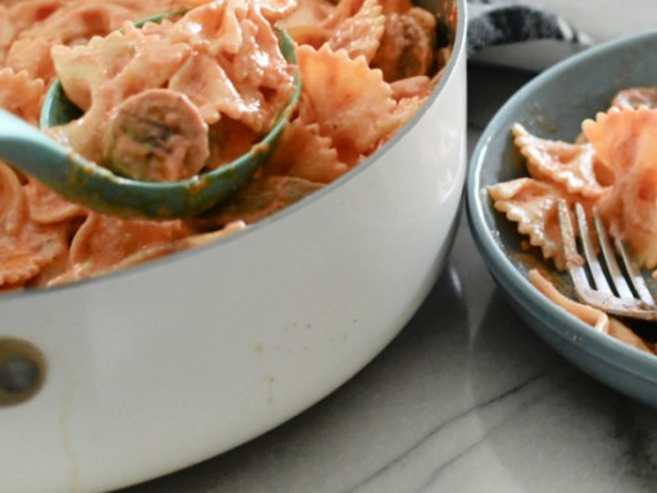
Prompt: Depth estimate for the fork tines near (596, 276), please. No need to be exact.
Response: 60 centimetres

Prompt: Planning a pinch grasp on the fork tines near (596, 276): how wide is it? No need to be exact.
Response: 2 centimetres

